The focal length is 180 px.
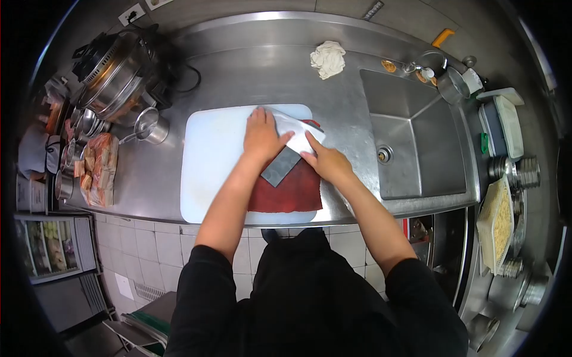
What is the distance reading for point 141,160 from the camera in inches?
20.70

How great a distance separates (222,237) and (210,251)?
4.3cm

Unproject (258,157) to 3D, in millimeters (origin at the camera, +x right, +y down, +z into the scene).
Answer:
(-76, -50, 392)

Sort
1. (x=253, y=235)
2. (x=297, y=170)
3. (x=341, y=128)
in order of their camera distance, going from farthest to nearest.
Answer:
(x=253, y=235), (x=341, y=128), (x=297, y=170)

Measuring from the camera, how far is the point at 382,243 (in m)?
0.32

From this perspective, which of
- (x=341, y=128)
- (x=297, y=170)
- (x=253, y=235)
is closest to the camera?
(x=297, y=170)

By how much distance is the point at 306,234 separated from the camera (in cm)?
81.8

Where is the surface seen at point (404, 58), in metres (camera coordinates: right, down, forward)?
(0.540, -0.593, 0.617)

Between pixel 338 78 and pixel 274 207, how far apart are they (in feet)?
1.70

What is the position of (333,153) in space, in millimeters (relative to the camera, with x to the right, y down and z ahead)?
(96, -65, 429)

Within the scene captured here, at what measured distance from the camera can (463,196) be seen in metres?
0.55

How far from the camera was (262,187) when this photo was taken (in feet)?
1.60

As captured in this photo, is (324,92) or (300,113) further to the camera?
(324,92)

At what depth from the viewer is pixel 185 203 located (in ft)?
1.54

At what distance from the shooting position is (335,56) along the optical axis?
0.58 metres

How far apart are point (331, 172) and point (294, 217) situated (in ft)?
0.53

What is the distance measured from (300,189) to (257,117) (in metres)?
0.23

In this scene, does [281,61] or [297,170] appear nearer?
[297,170]

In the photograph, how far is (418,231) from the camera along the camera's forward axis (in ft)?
3.50

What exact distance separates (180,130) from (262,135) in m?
0.35

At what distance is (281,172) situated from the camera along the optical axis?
47.4cm

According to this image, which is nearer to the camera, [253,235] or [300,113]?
[300,113]

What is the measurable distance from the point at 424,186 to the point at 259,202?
100.6 cm
